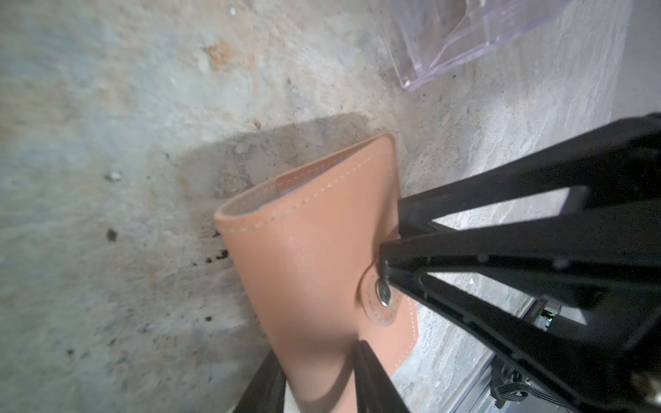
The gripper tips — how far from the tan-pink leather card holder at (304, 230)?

Roughly 5.3 cm.

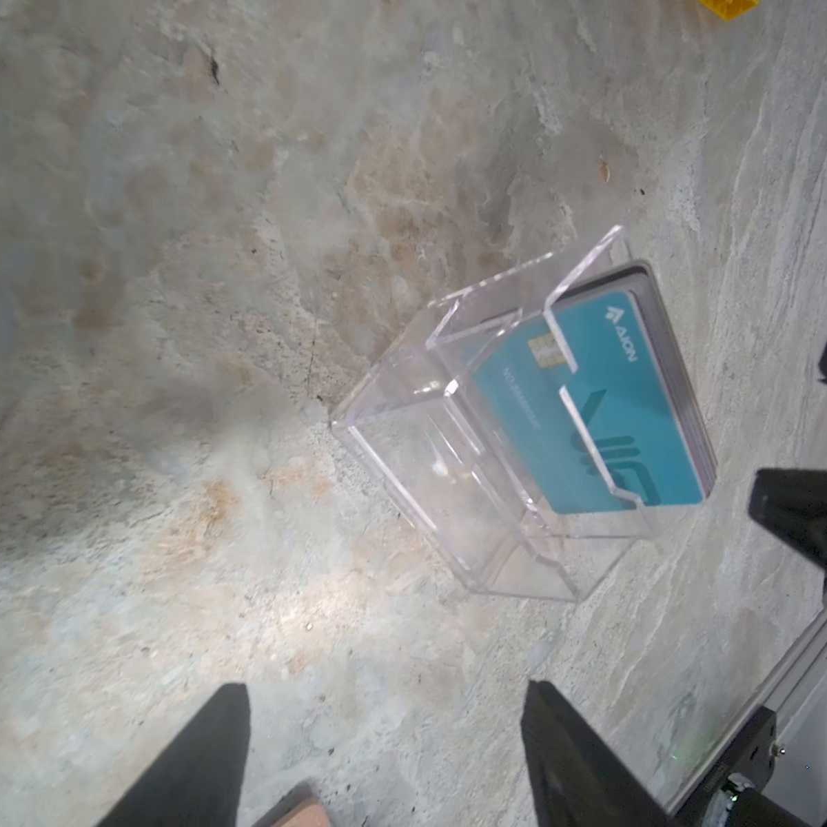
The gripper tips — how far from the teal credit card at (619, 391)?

Roughly 11.2 cm.

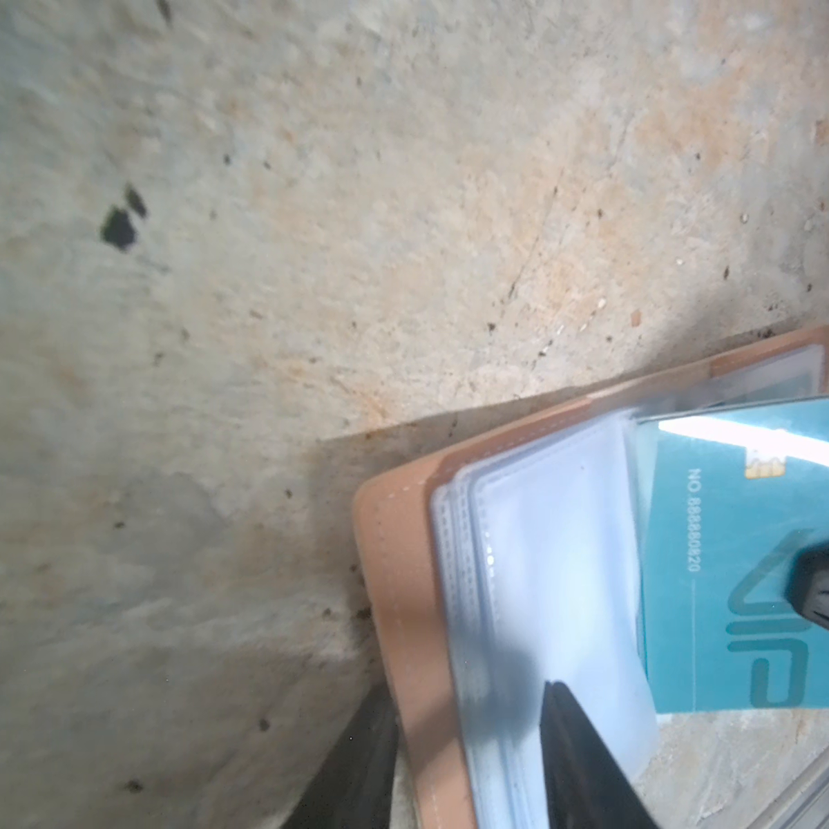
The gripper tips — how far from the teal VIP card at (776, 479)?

Roughly 8.8 cm.

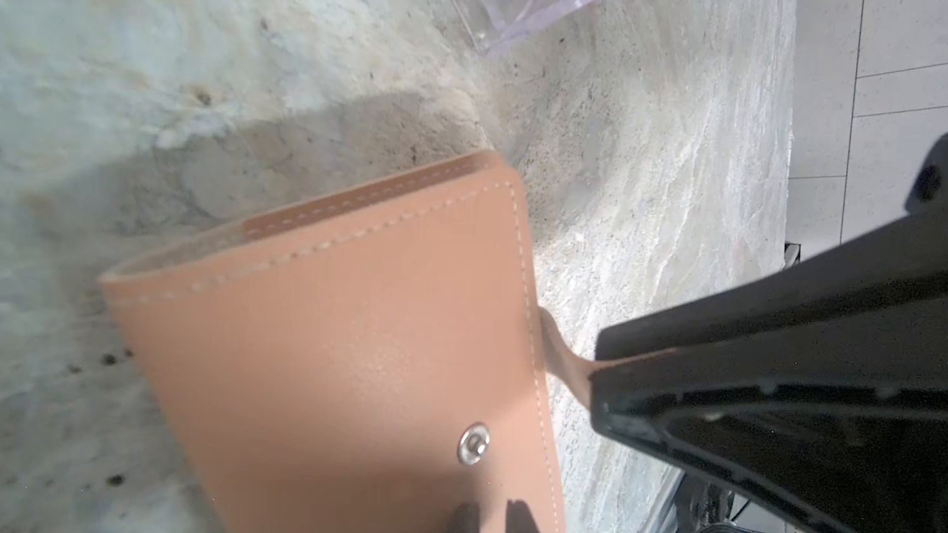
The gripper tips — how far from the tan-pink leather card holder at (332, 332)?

Roughly 5.3 cm.

